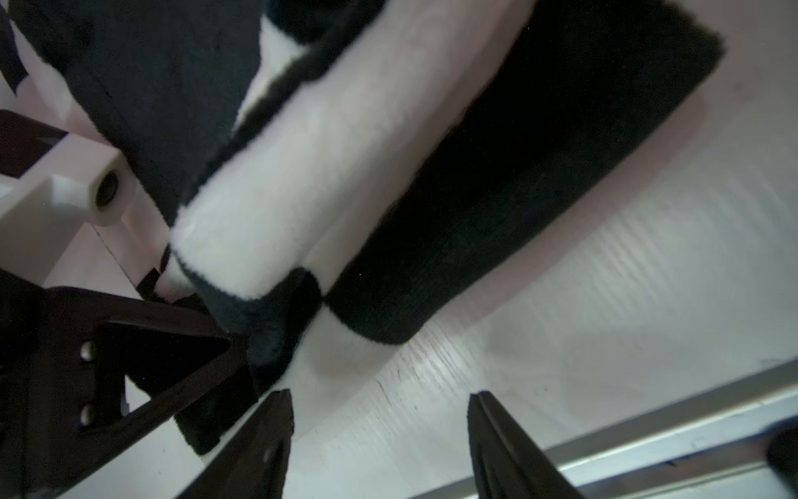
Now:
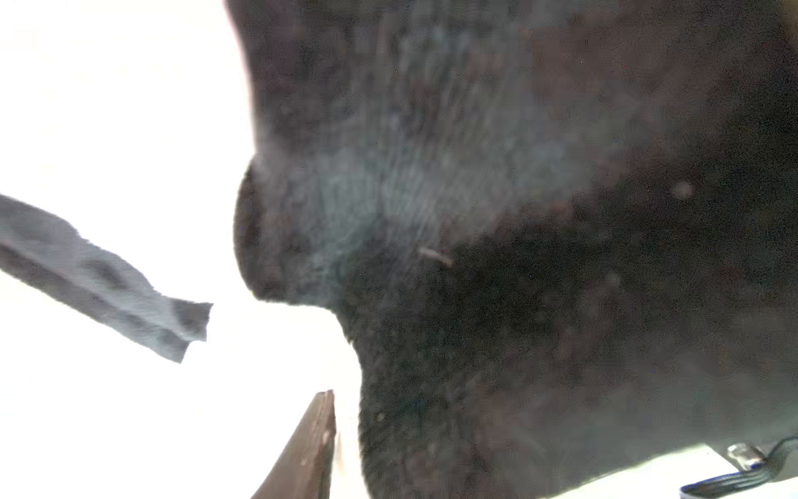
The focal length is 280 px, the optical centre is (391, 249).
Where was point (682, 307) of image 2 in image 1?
moved
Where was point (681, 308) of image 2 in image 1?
moved
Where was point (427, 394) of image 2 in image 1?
moved
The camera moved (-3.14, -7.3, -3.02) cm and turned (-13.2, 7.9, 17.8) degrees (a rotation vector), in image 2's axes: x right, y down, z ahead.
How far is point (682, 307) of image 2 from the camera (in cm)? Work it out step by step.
Match in image 1: it moved, so can't triangulate
Depth by eye ≈ 5.9 cm
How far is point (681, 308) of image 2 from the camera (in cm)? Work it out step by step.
Match in image 1: it moved, so can't triangulate
Depth by eye ≈ 5.9 cm
